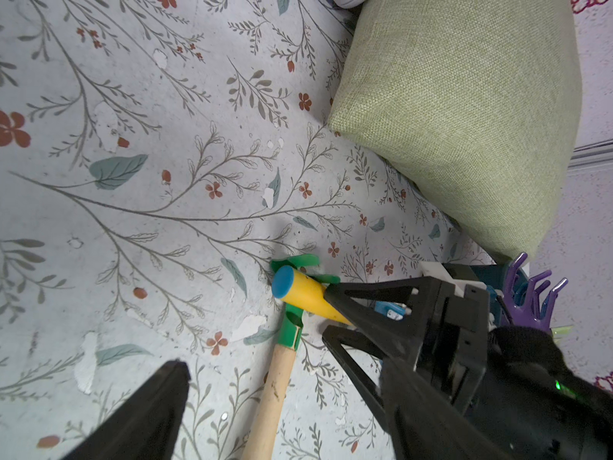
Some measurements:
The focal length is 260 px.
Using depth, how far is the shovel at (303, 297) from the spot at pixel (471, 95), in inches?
That's roughly 7.7 in.

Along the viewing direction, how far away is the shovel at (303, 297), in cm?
20.0 cm, roughly.

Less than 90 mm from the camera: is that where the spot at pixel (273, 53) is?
no

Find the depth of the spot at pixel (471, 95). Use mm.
Estimated at 206 mm.

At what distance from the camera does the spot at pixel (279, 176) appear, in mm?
Roughly 220 mm.

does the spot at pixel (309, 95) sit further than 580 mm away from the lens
no

